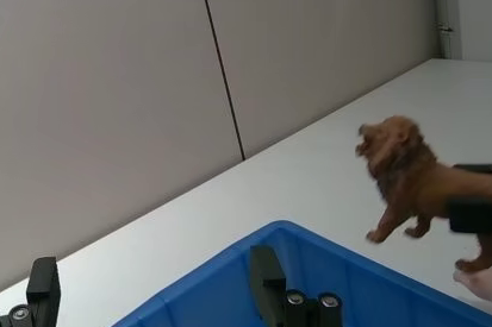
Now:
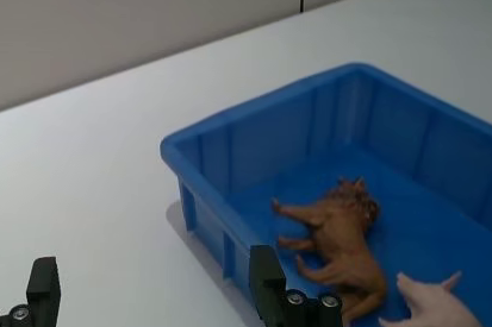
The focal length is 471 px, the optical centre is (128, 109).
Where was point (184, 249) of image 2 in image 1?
out of view
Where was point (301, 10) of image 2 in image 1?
[243, 157]
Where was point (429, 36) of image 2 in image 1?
[355, 168]
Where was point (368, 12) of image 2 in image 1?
[300, 151]
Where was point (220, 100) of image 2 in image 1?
[175, 265]
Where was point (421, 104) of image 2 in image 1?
[335, 255]
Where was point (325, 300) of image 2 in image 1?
on the gripper
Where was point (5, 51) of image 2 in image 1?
out of view
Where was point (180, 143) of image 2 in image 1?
out of view
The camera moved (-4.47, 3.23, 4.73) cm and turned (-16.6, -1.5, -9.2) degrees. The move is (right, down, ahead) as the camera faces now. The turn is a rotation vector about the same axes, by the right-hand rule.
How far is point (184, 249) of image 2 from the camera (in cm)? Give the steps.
Match in image 1: out of view, so can't triangulate
Depth by eye ≈ 31.9 cm
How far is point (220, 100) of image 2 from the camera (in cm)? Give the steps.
Match in image 1: (175, 265)
Lens distortion: small
Without the rotation = (175, 265) rotated by (16.6, 1.5, 9.2) degrees = (171, 130)
Parallax in x = 171 - 220 = -49 px
Pixels from centre = 171 - 128 = 43 px
Depth = (focal length * move right - pixels from centre * move ahead) / parallax = (471 * (-4.47) - 43 * 4.73) / (-49) = (-2105.37 - 203.39) / (-49) = -2308.76 / (-49) = 47.1 cm
